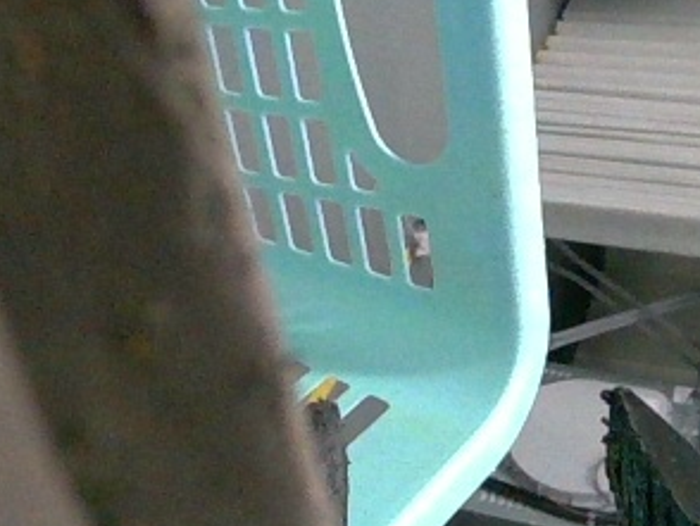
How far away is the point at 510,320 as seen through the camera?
0.908ft

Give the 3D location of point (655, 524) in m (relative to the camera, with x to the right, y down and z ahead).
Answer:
(0.027, 0.023, 0.084)

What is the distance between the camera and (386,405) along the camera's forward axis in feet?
0.957

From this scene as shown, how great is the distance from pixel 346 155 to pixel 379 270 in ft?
0.130

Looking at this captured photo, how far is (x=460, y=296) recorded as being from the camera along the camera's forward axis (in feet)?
0.934

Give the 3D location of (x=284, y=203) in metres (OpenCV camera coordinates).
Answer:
(-0.021, -0.020, 0.315)

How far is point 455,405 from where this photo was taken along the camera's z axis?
28.4 centimetres

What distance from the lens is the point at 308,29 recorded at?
272mm

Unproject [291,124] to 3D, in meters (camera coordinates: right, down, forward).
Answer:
(-0.018, -0.043, 0.297)

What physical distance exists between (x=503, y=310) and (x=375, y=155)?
5.9 centimetres

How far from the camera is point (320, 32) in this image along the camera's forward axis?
0.271m

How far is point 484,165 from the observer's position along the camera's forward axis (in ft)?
0.842

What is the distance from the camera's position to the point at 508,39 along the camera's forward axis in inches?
9.26

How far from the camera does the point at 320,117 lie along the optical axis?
286 millimetres
